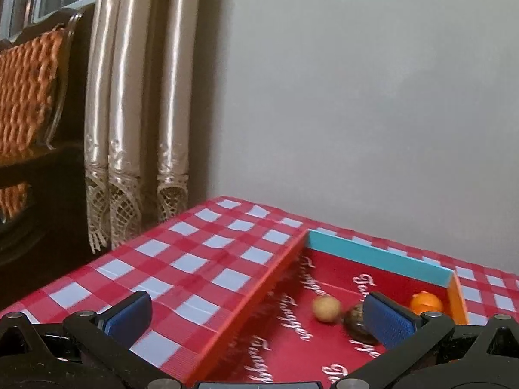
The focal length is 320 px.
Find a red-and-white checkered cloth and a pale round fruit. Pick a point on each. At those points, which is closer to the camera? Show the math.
Red-and-white checkered cloth: at (198, 264), depth ≈ 35.5 cm
Pale round fruit: at (327, 308), depth ≈ 27.3 cm
Compare the depths: 27.3 < 35.5
Closer to the camera: pale round fruit
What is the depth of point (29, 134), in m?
0.563
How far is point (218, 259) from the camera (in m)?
0.366
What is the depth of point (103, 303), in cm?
26.7
